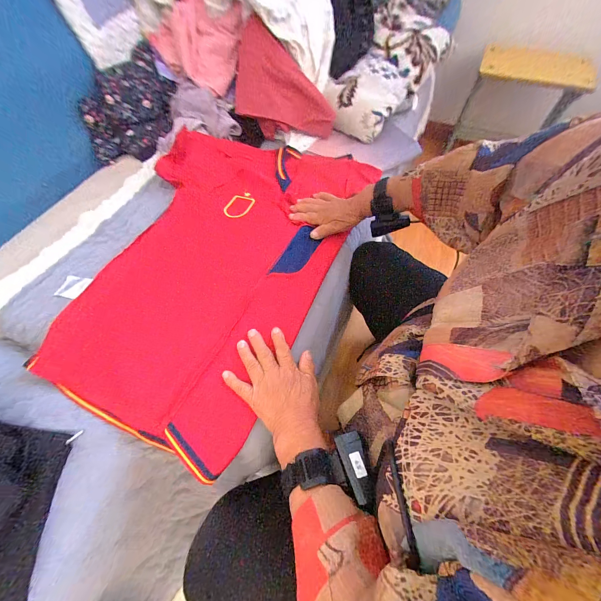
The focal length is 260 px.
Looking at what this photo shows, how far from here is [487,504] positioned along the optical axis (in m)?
0.15

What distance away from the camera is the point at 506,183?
0.28 metres

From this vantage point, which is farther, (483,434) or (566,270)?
(483,434)

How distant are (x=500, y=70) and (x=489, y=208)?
3.023 ft

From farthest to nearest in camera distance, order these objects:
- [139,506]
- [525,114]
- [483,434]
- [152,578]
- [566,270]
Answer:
[525,114] → [152,578] → [139,506] → [483,434] → [566,270]

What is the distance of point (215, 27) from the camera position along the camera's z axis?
61.7 centimetres

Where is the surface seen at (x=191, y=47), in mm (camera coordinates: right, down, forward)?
(-267, -619, 641)

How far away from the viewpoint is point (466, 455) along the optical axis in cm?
16.6

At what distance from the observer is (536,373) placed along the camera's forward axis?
0.15 m

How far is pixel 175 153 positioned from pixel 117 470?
59.5 centimetres

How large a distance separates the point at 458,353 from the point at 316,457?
188mm

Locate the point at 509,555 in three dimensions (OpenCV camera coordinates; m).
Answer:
(0.092, 0.113, 0.116)

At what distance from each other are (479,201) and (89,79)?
81.3 centimetres

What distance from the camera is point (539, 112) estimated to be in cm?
101.9

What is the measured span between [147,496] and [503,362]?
0.53m

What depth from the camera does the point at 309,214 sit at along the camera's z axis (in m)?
0.53

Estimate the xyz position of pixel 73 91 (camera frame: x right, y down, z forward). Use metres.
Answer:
(-0.493, -0.453, 0.569)

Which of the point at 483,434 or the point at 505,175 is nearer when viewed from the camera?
the point at 483,434

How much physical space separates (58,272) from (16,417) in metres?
0.24

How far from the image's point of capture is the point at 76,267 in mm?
475

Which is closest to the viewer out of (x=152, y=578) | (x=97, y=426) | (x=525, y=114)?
(x=97, y=426)

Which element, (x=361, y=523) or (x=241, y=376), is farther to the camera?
(x=241, y=376)

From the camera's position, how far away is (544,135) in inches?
10.43
